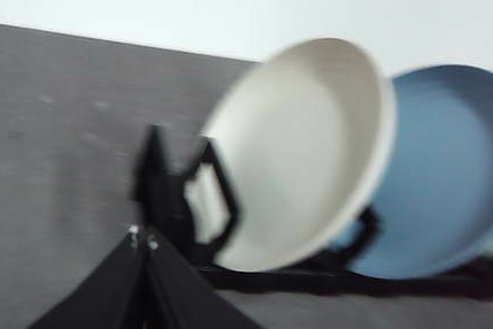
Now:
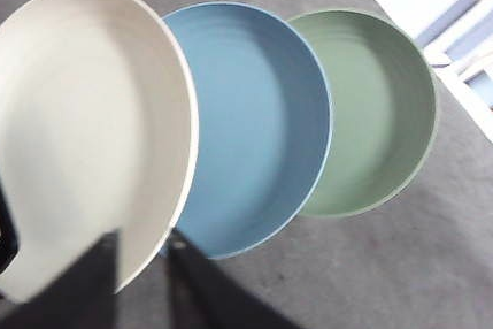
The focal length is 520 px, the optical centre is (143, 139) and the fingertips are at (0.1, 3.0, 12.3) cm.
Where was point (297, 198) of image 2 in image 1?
out of view
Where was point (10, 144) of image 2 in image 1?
[242, 164]
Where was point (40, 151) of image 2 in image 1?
[263, 172]
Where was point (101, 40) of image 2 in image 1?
[320, 86]
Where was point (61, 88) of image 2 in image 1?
[283, 123]
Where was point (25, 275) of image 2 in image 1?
[242, 261]
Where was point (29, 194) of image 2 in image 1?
[250, 203]
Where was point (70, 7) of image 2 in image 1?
[299, 61]
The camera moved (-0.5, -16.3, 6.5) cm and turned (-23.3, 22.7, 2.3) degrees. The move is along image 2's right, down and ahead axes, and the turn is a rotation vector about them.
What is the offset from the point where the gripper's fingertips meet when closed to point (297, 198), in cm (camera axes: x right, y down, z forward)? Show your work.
Match in image 1: out of view, so can't triangulate
Depth by eye ≈ 35.0 cm
Right of the camera = (x − centre x) × depth ÷ focal length = (297 − 143) × 35.0 ÷ 520 = 10.4 cm
Down from the camera = (y − centre y) × depth ÷ focal length = (198 − 139) × 35.0 ÷ 520 = 4.0 cm
From the fingertips = (right, down, depth) − fingertips = (10.4, 4.0, 35.0) − (0.1, 3.0, 12.3) = (10.3, 1.0, 22.7) cm
Between the fingers? no
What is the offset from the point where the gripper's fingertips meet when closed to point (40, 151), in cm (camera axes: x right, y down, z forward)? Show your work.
Match in image 1: (263, 172)
Lens distortion: small
Corrected for the turn = (263, 172) rotated by (23.3, -22.7, -2.3) degrees = (49, -50)
Shift in y = -50 − 151 = -201 px
Pixels from centre = -50 − 139 = -189 px
Depth = (focal length × move down − pixels from centre × move ahead) ÷ shift = (520 × (-16.3) − (-189) × 6.5) ÷ (-201) = (-8476 − (-1228.5)) ÷ (-201) = -7247.5 ÷ (-201) = 36.1 cm
Right of the camera = (x − centre x) × depth ÷ focal length = (40 − 143) × 36.1 ÷ 520 = -7.2 cm
Down from the camera = (y − centre y) × depth ÷ focal length = (151 − 139) × 36.1 ÷ 520 = 0.8 cm
From the fingertips = (right, down, depth) − fingertips = (-7.2, 0.8, 36.1) − (0.1, 3.0, 12.3) = (-7.3, -2.2, 23.8) cm
Between the fingers? no
